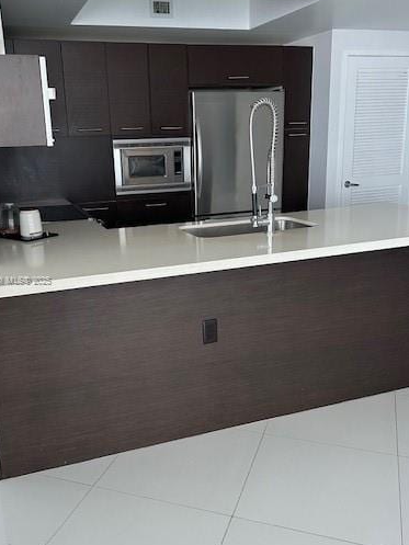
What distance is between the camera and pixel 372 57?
15.3 ft

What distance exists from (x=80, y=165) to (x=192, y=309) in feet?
8.05

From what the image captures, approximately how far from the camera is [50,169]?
421 centimetres

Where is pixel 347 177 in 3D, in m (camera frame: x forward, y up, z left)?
(4.87, 0.88, -1.32)

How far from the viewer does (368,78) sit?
4.70m

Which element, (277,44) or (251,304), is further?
(277,44)

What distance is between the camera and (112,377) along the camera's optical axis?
2200mm

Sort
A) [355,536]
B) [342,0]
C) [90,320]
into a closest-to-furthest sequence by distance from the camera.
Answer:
[355,536] < [90,320] < [342,0]

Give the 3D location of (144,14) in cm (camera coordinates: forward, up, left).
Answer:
(403, 200, 47)

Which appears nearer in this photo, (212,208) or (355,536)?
(355,536)

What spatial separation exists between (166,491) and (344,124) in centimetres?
372

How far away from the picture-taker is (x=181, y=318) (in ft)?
7.41

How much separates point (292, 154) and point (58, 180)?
2.13 m

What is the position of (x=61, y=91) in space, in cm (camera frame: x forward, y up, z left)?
(408, 143, 113)

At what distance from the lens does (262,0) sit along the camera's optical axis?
4067 millimetres

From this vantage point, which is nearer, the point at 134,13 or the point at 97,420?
the point at 97,420

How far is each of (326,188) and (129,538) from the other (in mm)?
3759

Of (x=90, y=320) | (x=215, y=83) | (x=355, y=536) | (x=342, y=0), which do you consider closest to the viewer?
(x=355, y=536)

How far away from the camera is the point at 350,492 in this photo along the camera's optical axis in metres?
2.01

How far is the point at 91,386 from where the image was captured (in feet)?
7.12

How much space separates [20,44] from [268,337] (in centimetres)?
300

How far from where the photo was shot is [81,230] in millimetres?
2852

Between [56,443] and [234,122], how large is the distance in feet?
10.5
